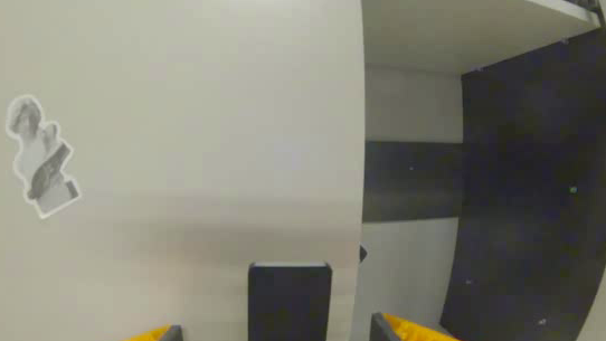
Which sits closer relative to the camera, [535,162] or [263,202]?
[263,202]

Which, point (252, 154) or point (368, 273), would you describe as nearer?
point (252, 154)

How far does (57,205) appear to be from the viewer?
0.476 ft

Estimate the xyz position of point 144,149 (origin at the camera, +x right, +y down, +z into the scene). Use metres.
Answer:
(-0.072, -0.010, 0.151)

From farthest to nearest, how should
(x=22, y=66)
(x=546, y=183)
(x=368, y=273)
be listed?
(x=368, y=273) > (x=546, y=183) > (x=22, y=66)

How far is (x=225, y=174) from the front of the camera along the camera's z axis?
0.520ft

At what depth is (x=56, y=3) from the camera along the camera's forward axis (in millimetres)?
135

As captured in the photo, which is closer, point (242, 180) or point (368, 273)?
point (242, 180)

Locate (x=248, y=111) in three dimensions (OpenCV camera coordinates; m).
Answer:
(-0.024, -0.030, 0.158)

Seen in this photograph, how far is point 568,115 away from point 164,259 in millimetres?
383

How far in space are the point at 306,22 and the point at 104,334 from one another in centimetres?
21.4

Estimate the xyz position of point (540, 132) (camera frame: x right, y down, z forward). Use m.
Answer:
(0.270, -0.042, 0.337)

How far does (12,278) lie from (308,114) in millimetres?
192

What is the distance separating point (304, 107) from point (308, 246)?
0.074m

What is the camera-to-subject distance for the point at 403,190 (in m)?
0.489

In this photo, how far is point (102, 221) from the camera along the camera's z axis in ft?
0.492

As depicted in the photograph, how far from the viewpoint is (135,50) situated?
14.7 centimetres

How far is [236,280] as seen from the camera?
163mm

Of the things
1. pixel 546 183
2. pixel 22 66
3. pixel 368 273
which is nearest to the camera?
pixel 22 66

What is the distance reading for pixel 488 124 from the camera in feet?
1.417

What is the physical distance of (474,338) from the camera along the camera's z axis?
0.440m

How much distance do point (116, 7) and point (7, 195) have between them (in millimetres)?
125

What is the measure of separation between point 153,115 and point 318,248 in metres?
0.104
